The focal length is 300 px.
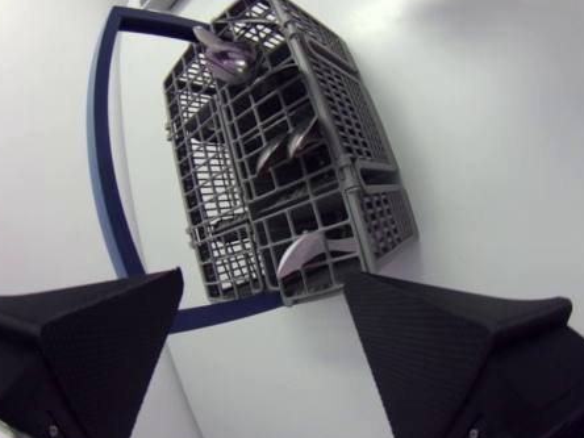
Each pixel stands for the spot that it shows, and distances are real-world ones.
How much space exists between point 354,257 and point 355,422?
0.267 metres

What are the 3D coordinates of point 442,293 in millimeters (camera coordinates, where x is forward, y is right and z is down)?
(70, 40, 20)

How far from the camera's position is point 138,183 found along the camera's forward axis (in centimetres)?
55.4

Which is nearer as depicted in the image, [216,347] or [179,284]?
[179,284]

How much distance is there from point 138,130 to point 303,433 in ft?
2.053

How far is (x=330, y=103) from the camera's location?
176 millimetres

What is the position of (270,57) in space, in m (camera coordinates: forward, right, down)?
(0.173, -0.012, -0.105)

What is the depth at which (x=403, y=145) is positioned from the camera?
0.799ft

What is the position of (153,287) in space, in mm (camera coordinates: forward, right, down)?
(85, -43, 22)

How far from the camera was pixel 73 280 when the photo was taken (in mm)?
447

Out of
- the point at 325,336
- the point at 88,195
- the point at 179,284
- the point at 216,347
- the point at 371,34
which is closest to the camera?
the point at 179,284

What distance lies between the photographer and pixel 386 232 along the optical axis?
0.613 ft

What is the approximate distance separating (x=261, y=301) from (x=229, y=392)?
0.374 metres

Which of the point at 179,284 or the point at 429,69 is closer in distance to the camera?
the point at 179,284

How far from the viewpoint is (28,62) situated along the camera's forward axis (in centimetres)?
41.5

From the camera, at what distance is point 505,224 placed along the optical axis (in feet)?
0.645

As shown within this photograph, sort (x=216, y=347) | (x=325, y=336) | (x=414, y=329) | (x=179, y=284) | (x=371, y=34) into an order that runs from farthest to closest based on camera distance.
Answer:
(x=216, y=347) > (x=325, y=336) > (x=371, y=34) > (x=179, y=284) > (x=414, y=329)

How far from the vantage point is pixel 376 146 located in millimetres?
217

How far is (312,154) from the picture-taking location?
16.7 centimetres

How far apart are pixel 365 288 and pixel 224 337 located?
0.385 m

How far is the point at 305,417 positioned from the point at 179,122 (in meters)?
0.393

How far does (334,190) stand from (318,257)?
0.129ft

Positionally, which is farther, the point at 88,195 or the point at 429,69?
the point at 88,195
